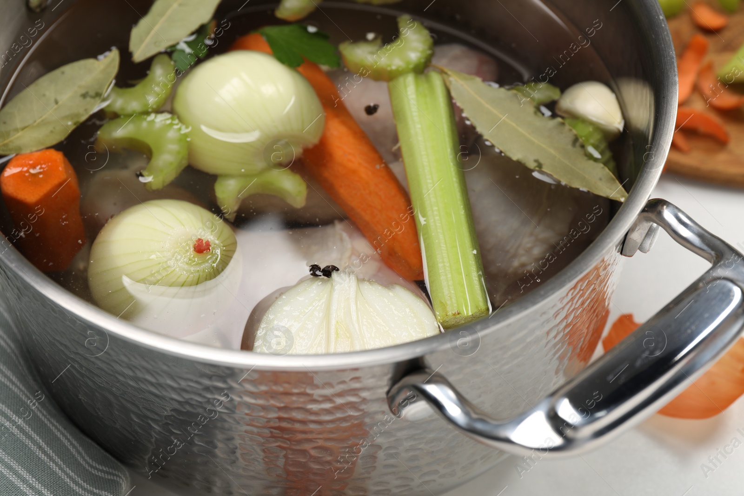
Check whether the distance from the camera to the carrot peel near <690, 65> is below 30 centimetres.
a. No b. Yes
Answer:
a
Report the depth value at the parsley sprig near <301, 44>.
a. 43.3 centimetres b. 26.1 centimetres c. 119.6 centimetres d. 71.9 centimetres
Answer:
a
how much farther is the orange carrot stick near <357, 174> compared to the point at <255, 419>
a. 8.9 centimetres b. 15.8 centimetres
Answer:
a
